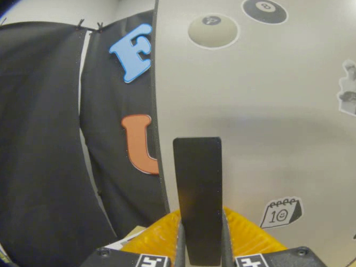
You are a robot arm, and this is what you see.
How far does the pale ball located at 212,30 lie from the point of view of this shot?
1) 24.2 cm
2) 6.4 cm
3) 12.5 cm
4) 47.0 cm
3)
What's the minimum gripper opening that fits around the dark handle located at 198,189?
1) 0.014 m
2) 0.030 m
2)
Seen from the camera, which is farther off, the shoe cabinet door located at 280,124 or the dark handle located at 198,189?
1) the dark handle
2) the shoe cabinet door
2)
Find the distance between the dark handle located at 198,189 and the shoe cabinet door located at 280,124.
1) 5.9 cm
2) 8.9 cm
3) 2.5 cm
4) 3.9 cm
2)
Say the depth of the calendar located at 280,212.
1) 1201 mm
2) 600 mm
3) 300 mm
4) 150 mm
4)
